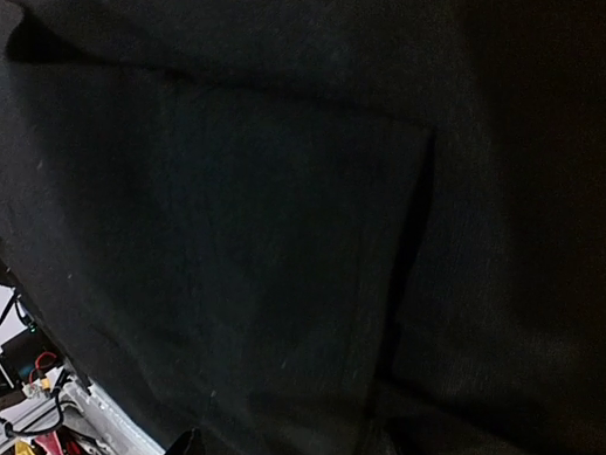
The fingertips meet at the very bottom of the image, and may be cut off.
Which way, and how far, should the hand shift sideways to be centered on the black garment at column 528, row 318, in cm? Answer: right by 3.8
